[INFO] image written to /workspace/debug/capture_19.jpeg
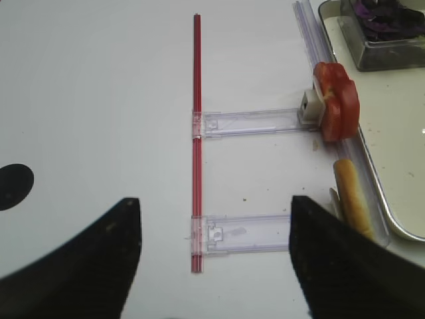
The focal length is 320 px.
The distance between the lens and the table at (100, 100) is 445 mm.
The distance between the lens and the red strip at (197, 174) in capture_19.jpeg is 372 mm.
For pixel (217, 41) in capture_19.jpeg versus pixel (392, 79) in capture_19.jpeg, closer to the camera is pixel (392, 79) in capture_19.jpeg.
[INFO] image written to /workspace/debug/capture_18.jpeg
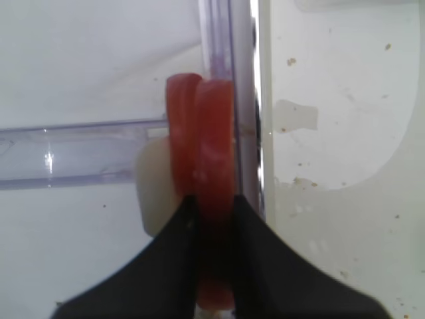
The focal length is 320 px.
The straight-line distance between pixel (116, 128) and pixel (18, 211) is 80 mm.
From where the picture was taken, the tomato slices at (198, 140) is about 104 mm away.
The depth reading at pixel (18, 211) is 192 mm.
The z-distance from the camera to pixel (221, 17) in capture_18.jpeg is 155 mm.
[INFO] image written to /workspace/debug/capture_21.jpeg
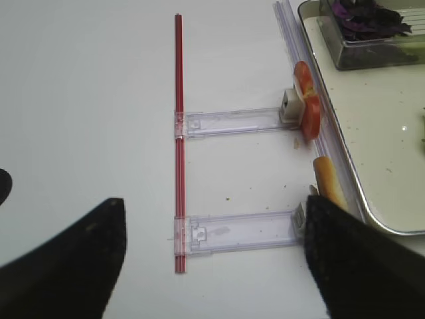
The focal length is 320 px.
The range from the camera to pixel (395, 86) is 425 mm.
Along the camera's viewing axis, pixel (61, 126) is 416 mm out.
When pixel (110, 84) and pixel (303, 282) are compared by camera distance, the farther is pixel (110, 84).
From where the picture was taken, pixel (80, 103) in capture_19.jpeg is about 445 mm away.
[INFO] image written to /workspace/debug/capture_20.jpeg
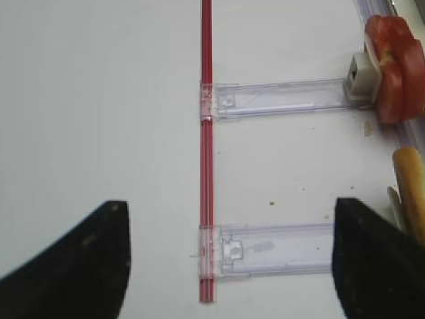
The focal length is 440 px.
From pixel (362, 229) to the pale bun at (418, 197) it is 179 mm.
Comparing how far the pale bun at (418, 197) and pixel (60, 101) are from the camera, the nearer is the pale bun at (418, 197).
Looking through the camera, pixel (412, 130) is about 369 mm away.
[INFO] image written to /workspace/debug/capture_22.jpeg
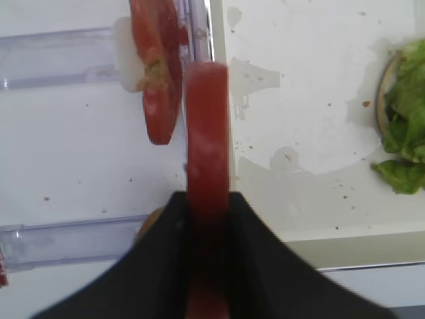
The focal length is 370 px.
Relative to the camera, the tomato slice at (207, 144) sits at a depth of 104 mm.
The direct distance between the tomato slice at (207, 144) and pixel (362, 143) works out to 188 mm.
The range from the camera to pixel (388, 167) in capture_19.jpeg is 358 mm.
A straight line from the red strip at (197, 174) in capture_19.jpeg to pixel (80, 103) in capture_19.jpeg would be 199 mm long.
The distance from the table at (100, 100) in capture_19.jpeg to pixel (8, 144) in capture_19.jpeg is 125 mm.
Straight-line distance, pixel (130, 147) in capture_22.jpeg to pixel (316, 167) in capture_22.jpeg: 133 mm.
